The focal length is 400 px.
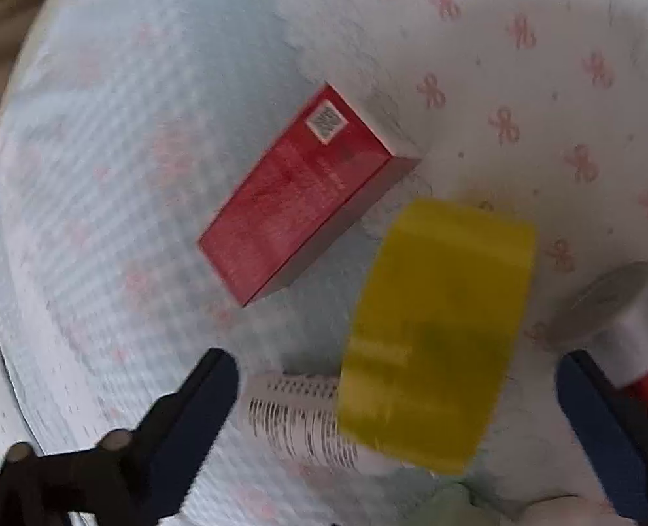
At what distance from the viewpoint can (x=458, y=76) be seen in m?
0.15

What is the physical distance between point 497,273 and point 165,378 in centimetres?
28.4

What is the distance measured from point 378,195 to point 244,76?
10.6 cm

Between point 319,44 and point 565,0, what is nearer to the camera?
point 565,0

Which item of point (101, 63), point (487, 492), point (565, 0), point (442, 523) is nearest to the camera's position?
point (565, 0)

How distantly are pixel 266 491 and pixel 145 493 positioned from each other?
245 mm

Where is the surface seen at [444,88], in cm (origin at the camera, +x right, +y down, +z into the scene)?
(4.9, -7.4, 15.4)

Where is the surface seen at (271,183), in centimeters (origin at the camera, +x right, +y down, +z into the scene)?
(-2.2, -3.2, 16.3)

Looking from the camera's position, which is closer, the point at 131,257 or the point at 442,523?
the point at 442,523

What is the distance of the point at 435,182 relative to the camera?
6.55 inches

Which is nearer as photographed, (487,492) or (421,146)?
(421,146)

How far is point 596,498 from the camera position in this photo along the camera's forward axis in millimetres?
154

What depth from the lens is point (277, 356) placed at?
234 mm

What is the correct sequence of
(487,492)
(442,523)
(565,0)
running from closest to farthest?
(565,0), (442,523), (487,492)

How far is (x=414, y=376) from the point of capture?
97mm

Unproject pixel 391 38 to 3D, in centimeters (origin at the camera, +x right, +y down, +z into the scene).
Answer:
(2.7, -10.1, 16.0)

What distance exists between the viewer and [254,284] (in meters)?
0.18

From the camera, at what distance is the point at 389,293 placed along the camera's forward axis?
102 millimetres

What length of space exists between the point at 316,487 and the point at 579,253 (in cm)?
22.2

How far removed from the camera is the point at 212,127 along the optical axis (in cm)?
22.2

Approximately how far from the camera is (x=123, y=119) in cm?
26.7

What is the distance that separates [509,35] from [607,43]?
42mm
